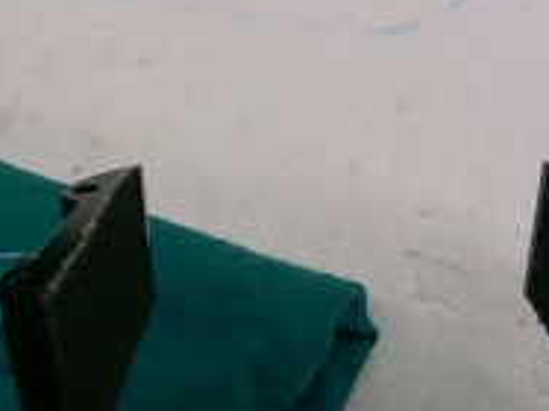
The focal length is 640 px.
Is the point at (438, 209) farther from the camera than the point at (118, 136), or is it the other way around?
Answer:
point at (118, 136)
Which one is less deep in the scene, the point at (16, 115) or the point at (333, 406)?
Answer:
point at (333, 406)
whats closer to the camera the point at (236, 83) or the point at (133, 206)
Answer:
point at (133, 206)
So how far is the point at (438, 209) from the point at (359, 327)? Measure in centimetres. Digits only.
Answer:
3.4
